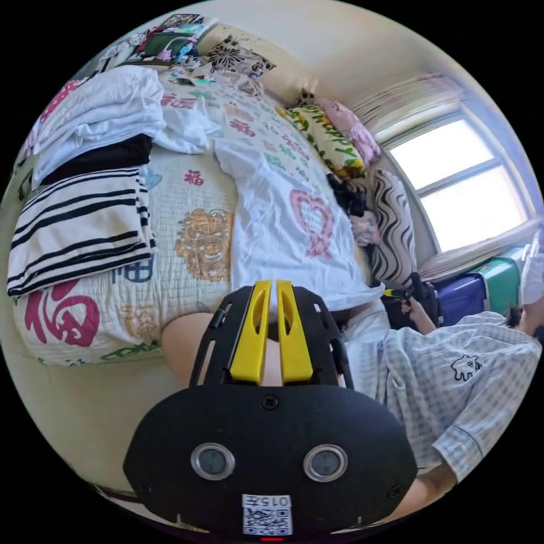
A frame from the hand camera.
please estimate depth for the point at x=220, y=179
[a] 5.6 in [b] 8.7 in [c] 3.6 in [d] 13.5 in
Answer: [d]
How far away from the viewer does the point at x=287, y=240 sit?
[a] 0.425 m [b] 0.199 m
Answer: [a]
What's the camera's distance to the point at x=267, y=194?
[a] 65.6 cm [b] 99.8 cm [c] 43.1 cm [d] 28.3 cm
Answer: [c]
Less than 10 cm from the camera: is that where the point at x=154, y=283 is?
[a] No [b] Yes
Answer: [a]
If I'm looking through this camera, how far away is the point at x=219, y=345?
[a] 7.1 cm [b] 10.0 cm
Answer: [a]
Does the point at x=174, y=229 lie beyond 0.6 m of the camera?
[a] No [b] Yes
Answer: [a]
